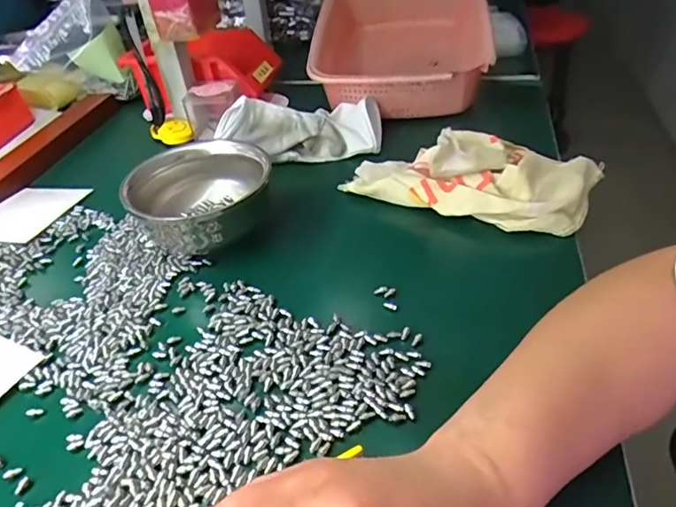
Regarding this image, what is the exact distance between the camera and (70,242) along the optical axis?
19.37 inches

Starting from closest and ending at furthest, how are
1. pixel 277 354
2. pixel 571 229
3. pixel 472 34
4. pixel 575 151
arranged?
1. pixel 277 354
2. pixel 571 229
3. pixel 472 34
4. pixel 575 151

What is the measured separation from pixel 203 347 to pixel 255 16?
663 millimetres

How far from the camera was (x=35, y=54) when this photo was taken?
0.683m

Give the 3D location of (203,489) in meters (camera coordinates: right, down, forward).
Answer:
(-0.076, 0.133, 0.285)

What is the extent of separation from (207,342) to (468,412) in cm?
20.4

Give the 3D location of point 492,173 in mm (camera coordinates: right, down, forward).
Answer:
(135, -70, 443)

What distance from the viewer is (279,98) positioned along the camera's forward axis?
0.716 m

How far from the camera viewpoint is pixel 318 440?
0.988 feet

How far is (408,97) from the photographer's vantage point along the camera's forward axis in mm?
591

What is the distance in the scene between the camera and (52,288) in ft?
1.450

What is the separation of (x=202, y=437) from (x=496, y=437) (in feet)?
0.587

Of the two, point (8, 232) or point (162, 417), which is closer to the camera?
point (162, 417)

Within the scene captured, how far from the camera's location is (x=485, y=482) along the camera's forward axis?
0.210m

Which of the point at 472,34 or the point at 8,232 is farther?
the point at 472,34

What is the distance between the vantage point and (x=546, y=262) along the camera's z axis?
448 mm

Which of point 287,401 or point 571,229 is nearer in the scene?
point 287,401

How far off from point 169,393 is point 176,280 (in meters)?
0.119

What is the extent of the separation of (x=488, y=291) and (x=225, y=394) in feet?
0.872

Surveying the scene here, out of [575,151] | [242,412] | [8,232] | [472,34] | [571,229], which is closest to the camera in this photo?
[242,412]

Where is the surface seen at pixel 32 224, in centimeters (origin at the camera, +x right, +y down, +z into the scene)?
(-30.8, -2.9, 51.1)

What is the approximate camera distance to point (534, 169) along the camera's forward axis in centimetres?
43.9

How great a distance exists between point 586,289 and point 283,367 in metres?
0.201
